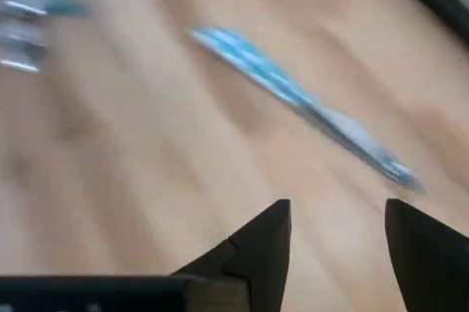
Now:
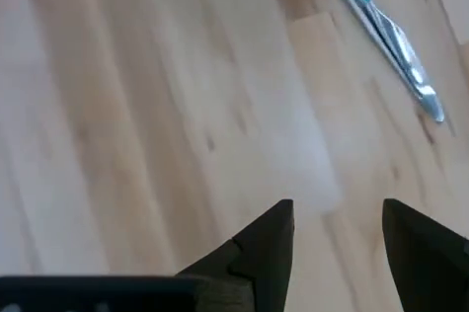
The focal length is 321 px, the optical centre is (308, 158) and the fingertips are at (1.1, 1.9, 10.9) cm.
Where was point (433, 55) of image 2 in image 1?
[394, 137]
